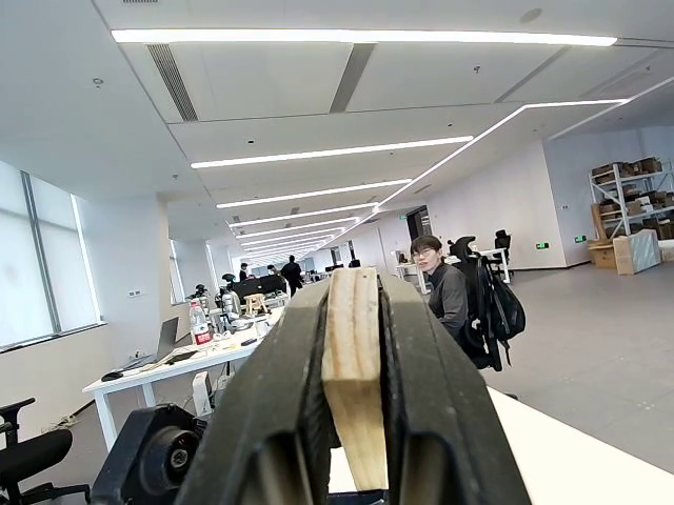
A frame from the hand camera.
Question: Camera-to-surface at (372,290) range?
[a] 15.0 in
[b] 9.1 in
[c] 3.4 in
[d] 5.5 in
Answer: [c] 3.4 in

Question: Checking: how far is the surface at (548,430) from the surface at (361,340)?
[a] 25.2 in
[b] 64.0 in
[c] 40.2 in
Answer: [a] 25.2 in

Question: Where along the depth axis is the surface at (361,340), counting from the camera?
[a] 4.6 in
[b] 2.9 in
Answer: [b] 2.9 in

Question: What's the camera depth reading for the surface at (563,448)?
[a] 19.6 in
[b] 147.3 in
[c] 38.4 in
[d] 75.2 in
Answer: [a] 19.6 in

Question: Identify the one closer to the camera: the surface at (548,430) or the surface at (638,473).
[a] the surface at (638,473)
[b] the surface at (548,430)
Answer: [a] the surface at (638,473)

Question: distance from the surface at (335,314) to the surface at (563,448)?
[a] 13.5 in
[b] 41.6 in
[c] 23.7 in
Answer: [c] 23.7 in

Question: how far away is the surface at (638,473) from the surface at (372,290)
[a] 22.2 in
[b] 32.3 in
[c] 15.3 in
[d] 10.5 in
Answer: [a] 22.2 in

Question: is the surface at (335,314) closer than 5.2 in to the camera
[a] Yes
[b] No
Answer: [a] Yes

